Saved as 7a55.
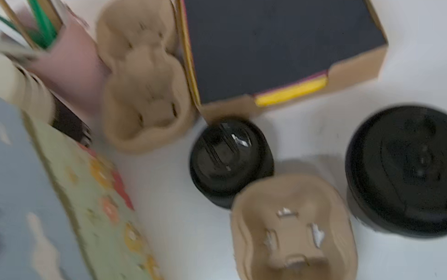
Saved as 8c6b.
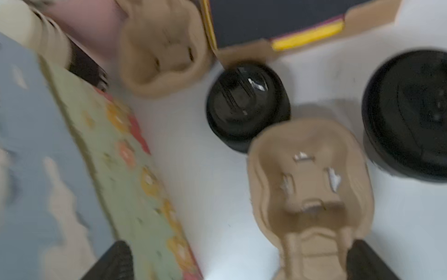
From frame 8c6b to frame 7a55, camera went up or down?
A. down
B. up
B.

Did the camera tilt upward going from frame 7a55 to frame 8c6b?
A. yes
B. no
B.

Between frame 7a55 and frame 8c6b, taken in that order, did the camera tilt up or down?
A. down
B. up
A.

